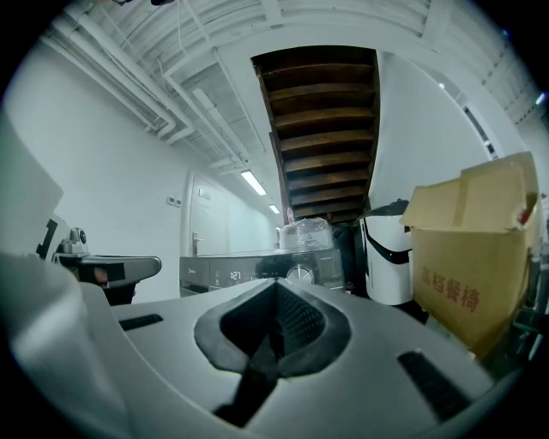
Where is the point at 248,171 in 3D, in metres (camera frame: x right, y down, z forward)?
(-0.517, -0.863, 2.366)

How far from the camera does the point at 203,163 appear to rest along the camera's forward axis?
2016 millimetres

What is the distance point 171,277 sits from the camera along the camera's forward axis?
116.2 centimetres

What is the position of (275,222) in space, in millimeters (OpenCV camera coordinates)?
(10, 223, 5404)

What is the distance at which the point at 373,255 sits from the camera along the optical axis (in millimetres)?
974

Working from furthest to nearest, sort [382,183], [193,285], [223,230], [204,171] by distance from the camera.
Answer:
[223,230]
[204,171]
[382,183]
[193,285]

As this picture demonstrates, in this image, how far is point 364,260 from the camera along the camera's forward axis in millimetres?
1105

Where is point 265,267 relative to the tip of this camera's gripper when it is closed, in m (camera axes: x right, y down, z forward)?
(-0.018, 0.074, 0.209)

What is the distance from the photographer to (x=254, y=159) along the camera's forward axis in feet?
8.00

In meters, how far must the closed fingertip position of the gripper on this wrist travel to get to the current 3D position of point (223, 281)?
0.31

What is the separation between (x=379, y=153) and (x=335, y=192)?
0.84 m

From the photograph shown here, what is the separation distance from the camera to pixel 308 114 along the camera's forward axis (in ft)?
3.79

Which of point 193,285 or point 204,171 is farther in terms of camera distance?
point 204,171

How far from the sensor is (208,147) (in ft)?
6.17

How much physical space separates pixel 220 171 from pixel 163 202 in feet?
4.37

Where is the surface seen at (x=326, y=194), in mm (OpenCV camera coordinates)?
(782, -354, 1903)

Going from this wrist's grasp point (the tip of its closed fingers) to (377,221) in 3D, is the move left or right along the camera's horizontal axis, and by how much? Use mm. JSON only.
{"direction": "right", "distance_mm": 888}

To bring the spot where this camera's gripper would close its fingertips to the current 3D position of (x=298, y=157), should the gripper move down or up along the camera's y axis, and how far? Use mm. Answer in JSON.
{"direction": "up", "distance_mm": 820}

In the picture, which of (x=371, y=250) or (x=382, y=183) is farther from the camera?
(x=382, y=183)

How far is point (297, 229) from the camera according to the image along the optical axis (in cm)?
121.2

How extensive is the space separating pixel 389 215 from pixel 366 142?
3.342 feet

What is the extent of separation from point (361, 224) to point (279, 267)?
1218 mm

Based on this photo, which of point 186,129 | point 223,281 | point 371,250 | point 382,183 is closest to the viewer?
point 223,281

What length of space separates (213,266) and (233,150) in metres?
1.92

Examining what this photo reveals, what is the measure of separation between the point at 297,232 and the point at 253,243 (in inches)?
102.36

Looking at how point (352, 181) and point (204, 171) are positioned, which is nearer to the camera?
point (352, 181)

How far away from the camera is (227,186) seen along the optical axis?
2728 millimetres
